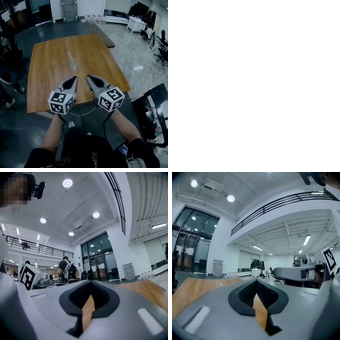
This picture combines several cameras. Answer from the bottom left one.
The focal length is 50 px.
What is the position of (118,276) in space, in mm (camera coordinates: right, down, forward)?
(2507, 1545, 3030)

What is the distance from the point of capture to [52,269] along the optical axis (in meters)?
5.201

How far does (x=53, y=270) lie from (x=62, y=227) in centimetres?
497.5

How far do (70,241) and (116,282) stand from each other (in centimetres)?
686.8

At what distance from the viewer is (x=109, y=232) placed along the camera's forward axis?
3911mm

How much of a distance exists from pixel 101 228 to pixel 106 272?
4.221 m

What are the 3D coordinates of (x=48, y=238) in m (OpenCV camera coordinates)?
(-4.101, -1.960, 4.984)

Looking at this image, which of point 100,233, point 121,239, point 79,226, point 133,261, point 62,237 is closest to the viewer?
point 133,261

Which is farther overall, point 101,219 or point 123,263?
point 101,219

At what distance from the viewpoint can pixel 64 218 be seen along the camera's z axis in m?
4.102

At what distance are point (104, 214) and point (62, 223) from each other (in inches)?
169.29

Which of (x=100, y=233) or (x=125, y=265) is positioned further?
(x=100, y=233)

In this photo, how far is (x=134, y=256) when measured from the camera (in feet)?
7.786

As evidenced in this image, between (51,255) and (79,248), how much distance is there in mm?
3143

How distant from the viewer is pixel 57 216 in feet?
12.508

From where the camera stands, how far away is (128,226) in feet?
4.625

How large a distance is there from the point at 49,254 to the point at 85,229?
15.487ft

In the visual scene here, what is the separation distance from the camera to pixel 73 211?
3.576 m

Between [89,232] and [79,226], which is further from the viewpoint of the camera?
[89,232]

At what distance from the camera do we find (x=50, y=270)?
5.051 m

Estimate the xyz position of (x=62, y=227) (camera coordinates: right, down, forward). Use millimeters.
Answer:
(-2534, -3165, 5030)

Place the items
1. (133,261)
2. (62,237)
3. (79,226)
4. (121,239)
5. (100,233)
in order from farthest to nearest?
(62,237)
(100,233)
(79,226)
(121,239)
(133,261)

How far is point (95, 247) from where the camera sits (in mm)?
5067
